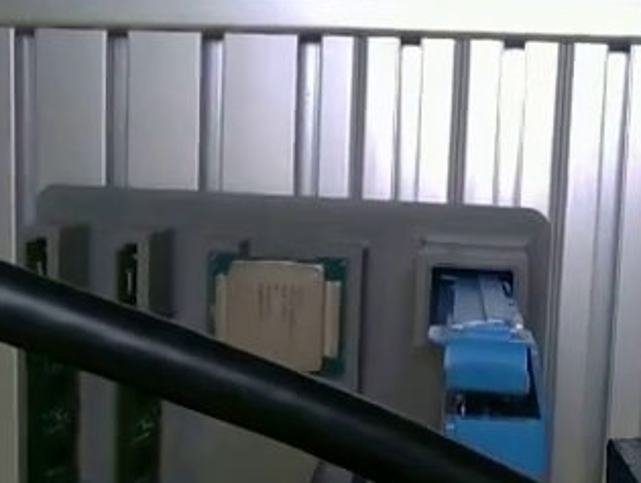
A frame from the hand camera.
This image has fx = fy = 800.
**From the camera's viewpoint, is the spot at x=517, y=280 closer in than the spot at x=239, y=473? Return a boolean.**
True

**Need depth of the spot at x=562, y=227 from the camera. Measure in inches.**
12.0

**Estimate how far from the lens the spot at x=330, y=306 is. Measure in inches.**
11.9

**the depth at the spot at x=206, y=481? Measure in inches.**
13.2

**Check: the spot at x=501, y=202 nearer than 8 inches to camera? Return a boolean.**
False

**depth of the spot at x=243, y=129
Measure in inches.**
12.9

